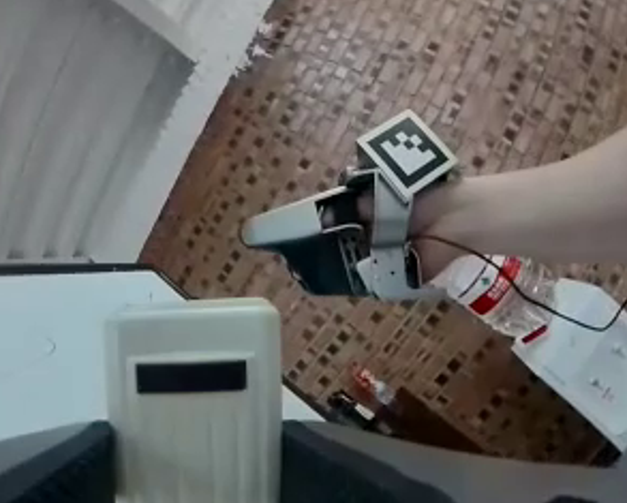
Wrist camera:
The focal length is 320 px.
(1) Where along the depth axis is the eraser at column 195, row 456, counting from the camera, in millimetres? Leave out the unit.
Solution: 92
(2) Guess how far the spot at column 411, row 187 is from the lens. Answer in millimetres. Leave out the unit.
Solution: 260
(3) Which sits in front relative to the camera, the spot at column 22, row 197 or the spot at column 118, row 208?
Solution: spot at column 22, row 197
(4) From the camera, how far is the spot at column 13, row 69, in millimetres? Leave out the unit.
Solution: 879
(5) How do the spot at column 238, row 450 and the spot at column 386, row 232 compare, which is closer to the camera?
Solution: spot at column 238, row 450
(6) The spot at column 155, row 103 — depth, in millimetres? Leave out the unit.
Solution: 1739
